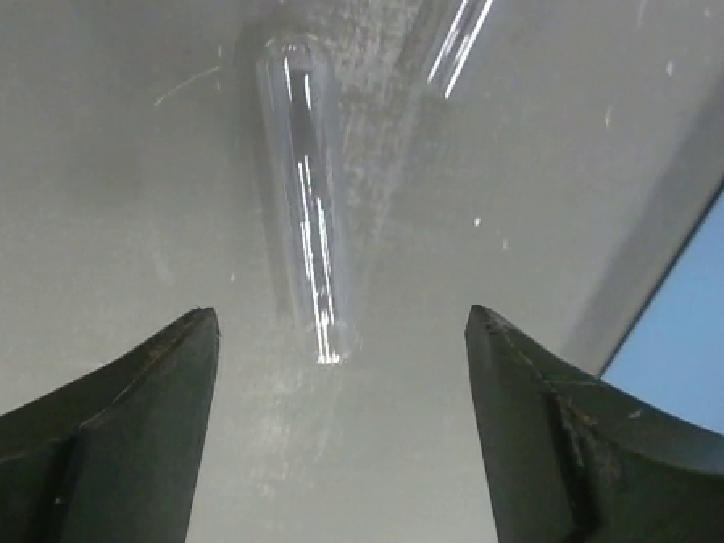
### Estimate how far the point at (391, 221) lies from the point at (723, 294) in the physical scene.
12.6 cm

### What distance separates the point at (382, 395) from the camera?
24.4 cm

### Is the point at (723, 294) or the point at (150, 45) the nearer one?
the point at (150, 45)

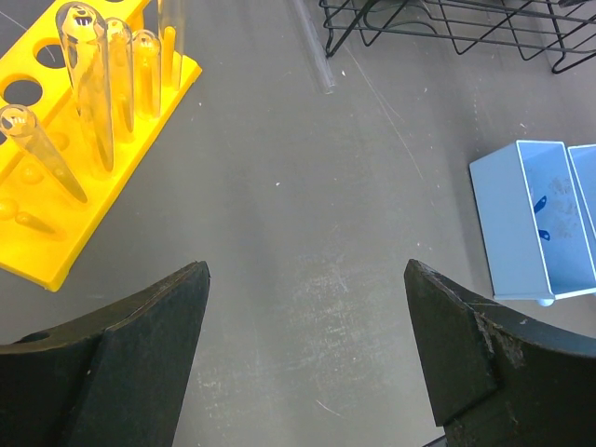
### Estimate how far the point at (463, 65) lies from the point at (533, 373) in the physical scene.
51.3 cm

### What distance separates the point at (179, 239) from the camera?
31.6 cm

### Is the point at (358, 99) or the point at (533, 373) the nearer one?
the point at (533, 373)

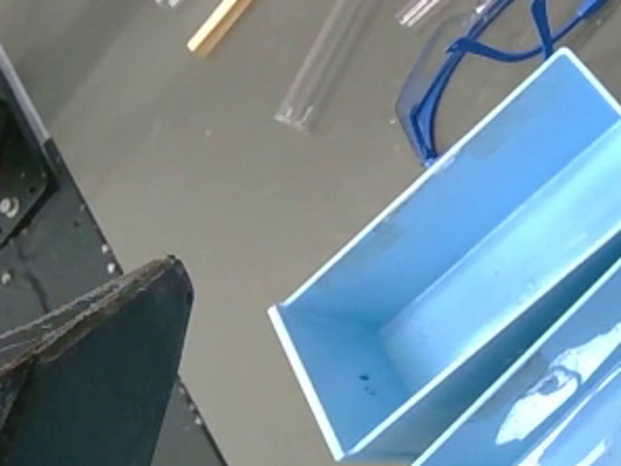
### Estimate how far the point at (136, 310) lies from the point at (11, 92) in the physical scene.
61.3 cm

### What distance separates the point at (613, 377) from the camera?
32.7 cm

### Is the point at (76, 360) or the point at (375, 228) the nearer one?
the point at (76, 360)

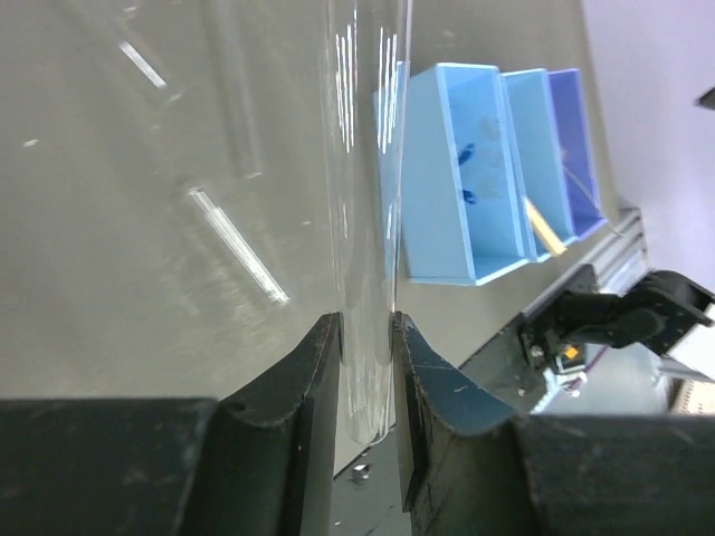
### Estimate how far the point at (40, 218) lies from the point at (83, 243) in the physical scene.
2.3 cm

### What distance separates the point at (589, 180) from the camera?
47.6 cm

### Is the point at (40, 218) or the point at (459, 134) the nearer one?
the point at (40, 218)

